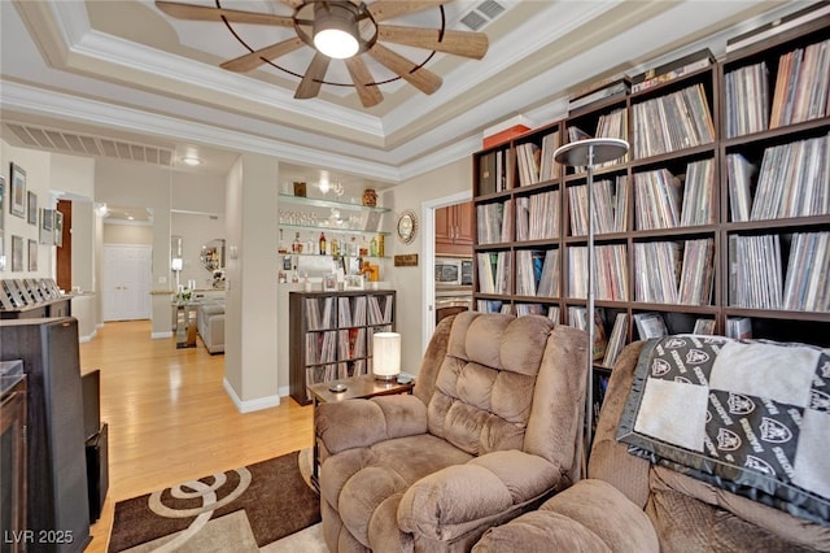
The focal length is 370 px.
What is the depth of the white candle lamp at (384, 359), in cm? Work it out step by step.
Endpoints: (386, 331), (386, 380)
Real size ≈ 31.6 cm
Apparent size = 380 - 331 = 49 px
Depth = focal length × real size / apparent size = 370 × 31.6 / 49 = 238.6 cm
